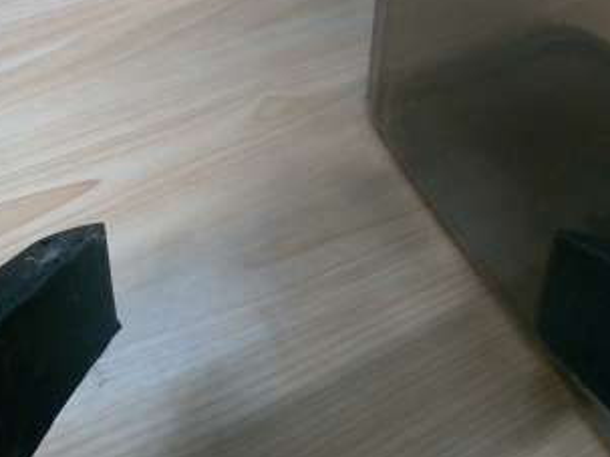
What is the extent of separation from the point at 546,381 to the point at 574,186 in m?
0.068

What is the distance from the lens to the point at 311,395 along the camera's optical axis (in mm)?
124

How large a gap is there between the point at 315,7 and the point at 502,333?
0.165m

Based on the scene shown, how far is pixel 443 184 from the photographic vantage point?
0.450 ft

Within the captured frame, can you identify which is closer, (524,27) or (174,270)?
(524,27)

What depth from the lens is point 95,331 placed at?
0.255ft

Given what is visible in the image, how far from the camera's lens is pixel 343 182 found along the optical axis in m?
0.160

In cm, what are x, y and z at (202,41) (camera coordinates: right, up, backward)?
(-4.6, 8.4, -19.4)

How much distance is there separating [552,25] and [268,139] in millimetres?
105

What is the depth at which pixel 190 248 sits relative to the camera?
0.475 ft

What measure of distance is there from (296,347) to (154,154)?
0.090m

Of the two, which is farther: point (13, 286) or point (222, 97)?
point (222, 97)

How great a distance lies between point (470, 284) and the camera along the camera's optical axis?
143mm

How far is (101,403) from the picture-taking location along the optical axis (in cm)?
12.0

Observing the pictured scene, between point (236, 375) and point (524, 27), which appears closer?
point (524, 27)

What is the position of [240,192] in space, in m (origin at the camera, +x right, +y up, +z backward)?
(-0.023, 0.013, -0.156)

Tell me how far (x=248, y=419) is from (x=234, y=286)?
0.040 metres

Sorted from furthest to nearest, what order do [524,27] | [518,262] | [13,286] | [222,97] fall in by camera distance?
[222,97], [518,262], [524,27], [13,286]

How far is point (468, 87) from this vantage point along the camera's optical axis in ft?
0.345

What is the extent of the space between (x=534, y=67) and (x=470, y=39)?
1.8 centimetres

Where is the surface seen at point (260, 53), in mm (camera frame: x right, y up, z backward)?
(-20, 77, -192)

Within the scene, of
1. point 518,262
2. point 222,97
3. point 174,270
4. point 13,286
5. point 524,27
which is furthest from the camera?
point 222,97

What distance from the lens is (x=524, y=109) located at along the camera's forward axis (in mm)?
93
